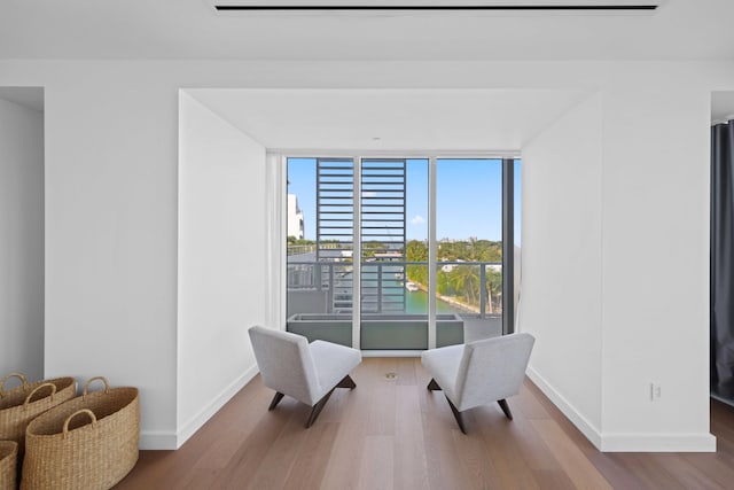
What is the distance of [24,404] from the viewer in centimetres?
195

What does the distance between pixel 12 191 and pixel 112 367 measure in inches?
55.5

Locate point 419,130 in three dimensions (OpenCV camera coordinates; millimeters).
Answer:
(438, -963, 3096)

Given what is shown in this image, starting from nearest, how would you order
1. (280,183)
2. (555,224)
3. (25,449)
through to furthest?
(25,449), (555,224), (280,183)

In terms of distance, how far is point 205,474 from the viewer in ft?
6.70

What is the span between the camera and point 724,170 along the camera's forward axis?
9.28ft

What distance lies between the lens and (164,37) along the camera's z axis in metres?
2.02

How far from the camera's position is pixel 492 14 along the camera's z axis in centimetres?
175

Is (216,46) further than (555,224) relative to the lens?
No

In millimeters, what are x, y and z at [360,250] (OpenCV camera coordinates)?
(-71, 64, 4125)

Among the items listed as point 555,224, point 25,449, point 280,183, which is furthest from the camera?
point 280,183

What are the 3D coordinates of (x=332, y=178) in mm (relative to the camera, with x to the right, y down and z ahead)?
(-394, -749, 4148)

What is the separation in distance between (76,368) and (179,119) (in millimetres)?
1641

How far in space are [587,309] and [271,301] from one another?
2.94 m

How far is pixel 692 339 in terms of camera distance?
224 cm

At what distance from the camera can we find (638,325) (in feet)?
7.39

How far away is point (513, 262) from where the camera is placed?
4098 mm

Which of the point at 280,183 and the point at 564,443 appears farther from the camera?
the point at 280,183

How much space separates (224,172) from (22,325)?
1.71 metres

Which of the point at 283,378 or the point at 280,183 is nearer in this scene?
the point at 283,378

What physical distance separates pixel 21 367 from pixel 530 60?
3884 mm

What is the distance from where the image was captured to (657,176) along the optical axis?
224 centimetres

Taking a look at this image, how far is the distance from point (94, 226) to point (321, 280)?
7.57ft
